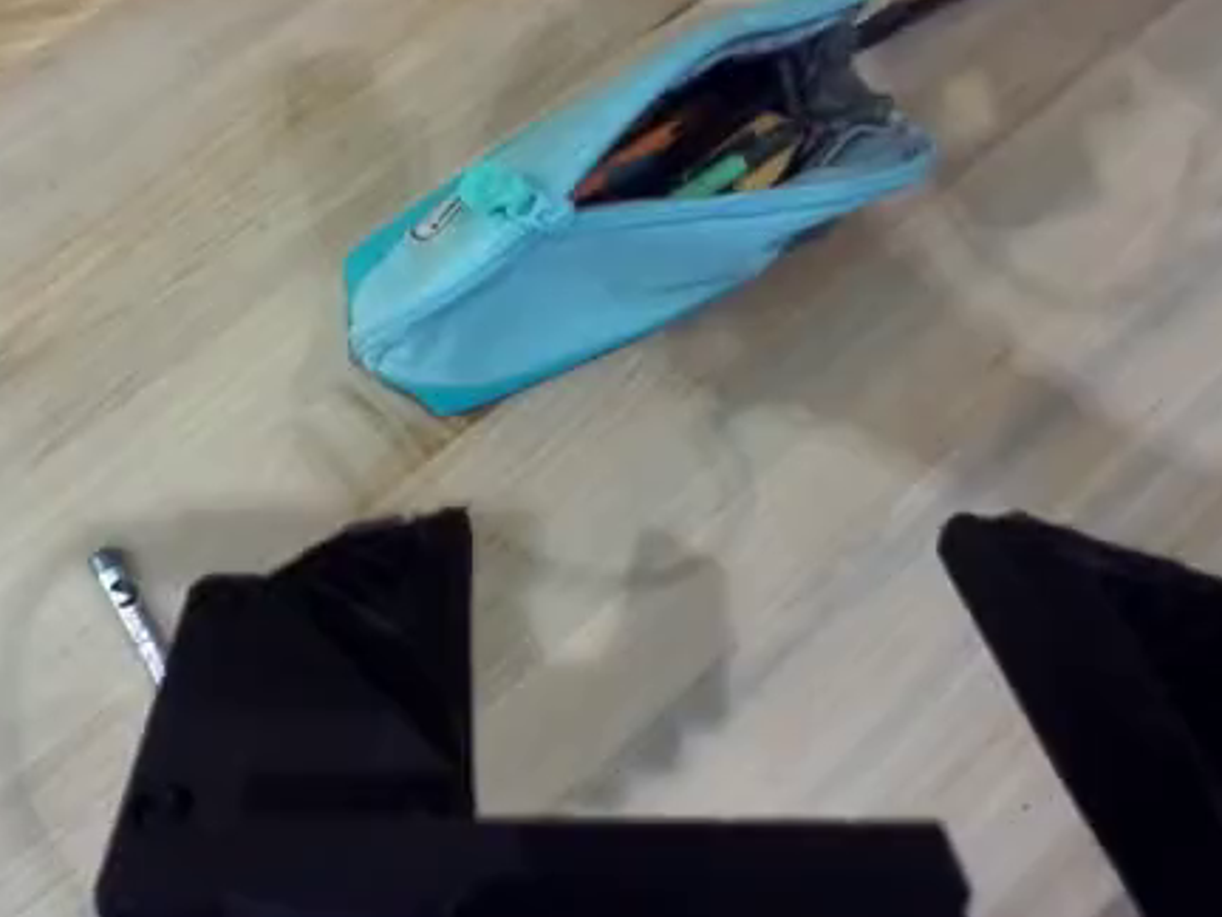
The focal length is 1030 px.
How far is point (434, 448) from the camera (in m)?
0.417
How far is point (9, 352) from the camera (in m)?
0.399
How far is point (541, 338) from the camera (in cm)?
38.9
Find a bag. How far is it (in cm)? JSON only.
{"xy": [629, 210], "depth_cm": 34.0}
